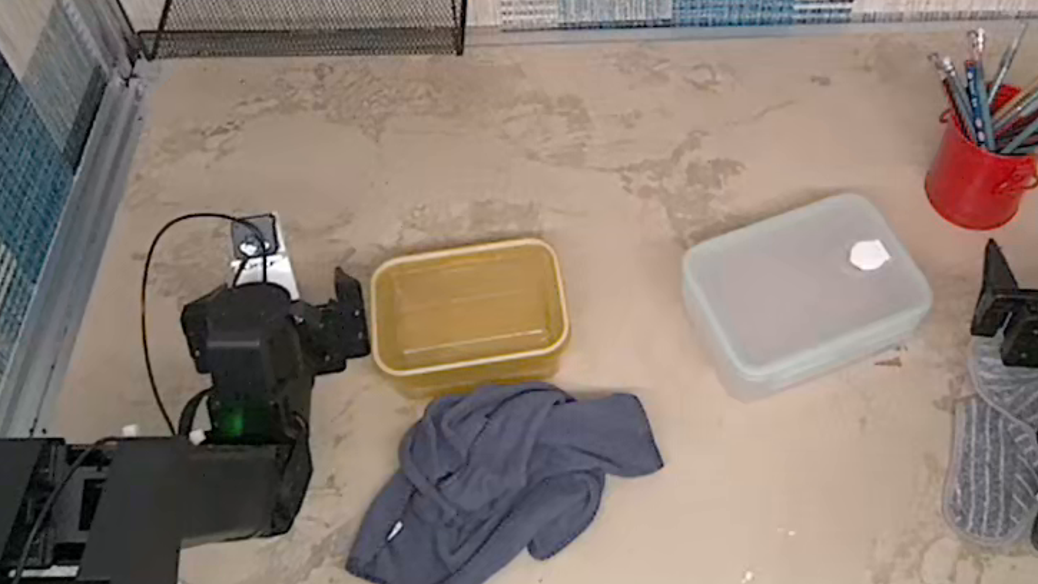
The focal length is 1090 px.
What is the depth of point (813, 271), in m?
0.956
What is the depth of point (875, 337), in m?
0.920
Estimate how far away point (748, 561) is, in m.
0.866
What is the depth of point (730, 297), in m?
0.947
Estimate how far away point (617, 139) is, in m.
1.140
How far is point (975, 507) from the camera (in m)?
0.888
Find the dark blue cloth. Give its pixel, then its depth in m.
(477, 478), 0.861 m
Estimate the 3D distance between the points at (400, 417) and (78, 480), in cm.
42.9
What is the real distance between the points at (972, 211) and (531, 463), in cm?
51.3
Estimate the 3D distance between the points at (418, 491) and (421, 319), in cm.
18.2
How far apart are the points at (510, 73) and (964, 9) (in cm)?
53.3
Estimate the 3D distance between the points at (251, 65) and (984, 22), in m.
0.841
